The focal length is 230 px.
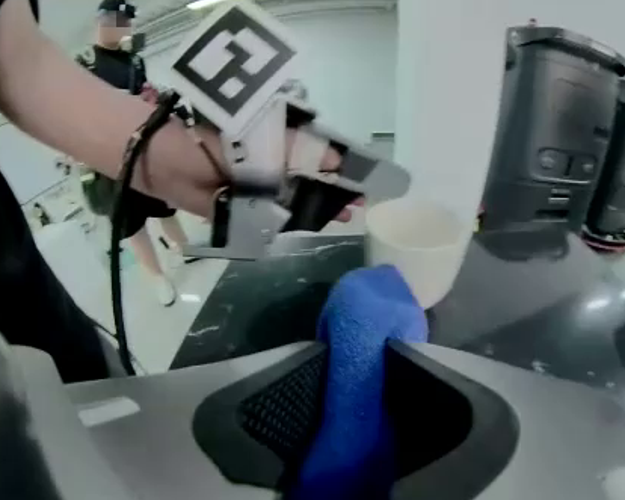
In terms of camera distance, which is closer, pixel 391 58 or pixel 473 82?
pixel 473 82

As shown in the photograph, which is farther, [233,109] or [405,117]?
[405,117]

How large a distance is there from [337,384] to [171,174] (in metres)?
0.154

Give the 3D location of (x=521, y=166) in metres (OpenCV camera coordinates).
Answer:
(0.758, -0.301, 0.578)

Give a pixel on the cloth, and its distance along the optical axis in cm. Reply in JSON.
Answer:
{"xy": [352, 375], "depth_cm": 9.3}

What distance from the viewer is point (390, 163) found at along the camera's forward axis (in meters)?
0.151

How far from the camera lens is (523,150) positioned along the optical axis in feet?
1.798

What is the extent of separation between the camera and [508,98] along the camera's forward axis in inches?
20.91

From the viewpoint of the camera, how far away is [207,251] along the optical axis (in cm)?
15.6

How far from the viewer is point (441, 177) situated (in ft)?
1.773

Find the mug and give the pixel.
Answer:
[411,242]

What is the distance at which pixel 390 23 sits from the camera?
242.1cm

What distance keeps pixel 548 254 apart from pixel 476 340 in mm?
189

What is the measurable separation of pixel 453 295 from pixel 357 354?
0.490ft

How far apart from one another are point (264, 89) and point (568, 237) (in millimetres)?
422

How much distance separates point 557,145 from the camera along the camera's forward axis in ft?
1.534

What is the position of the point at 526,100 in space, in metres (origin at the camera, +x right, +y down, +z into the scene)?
(0.712, -0.516, 0.462)

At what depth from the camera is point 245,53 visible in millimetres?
94

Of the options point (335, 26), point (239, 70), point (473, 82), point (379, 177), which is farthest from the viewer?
point (335, 26)
